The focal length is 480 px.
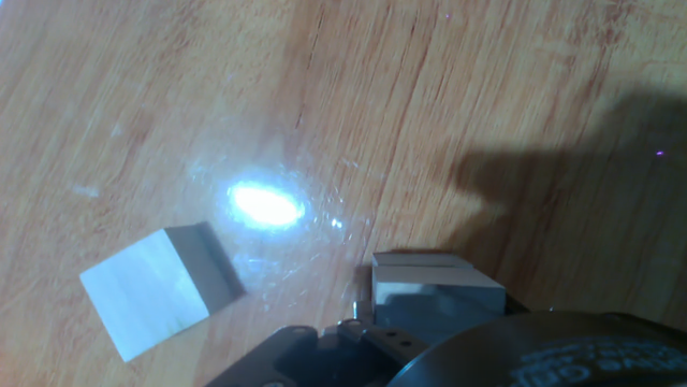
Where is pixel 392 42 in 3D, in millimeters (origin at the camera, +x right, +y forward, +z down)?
(25, 293, -92)

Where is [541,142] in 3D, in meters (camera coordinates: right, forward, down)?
(0.115, 0.293, -0.032)

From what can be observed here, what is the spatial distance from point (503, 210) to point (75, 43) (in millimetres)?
278

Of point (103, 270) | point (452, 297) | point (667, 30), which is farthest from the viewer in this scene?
point (667, 30)

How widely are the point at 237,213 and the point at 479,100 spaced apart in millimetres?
161

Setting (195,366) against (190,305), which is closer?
(190,305)

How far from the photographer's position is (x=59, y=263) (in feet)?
0.964

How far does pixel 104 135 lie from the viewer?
294 millimetres

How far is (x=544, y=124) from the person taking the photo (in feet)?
0.961

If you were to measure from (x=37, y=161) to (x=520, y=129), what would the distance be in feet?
0.958

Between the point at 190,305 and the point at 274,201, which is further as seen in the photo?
the point at 274,201

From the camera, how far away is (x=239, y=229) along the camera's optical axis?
29.4 cm

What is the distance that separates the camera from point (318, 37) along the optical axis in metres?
0.294

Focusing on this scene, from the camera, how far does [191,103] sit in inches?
11.58

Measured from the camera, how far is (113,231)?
0.294 meters

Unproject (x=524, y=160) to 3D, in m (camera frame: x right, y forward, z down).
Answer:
(0.105, 0.293, -0.021)

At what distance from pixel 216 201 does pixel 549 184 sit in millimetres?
201

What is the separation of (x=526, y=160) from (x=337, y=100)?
0.120 m

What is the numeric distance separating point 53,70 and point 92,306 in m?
0.145

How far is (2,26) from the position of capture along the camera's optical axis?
29.5 centimetres

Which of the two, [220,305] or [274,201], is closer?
[220,305]

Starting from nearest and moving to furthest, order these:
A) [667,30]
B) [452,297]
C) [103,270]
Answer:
[452,297] → [103,270] → [667,30]

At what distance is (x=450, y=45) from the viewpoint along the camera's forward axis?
0.962ft
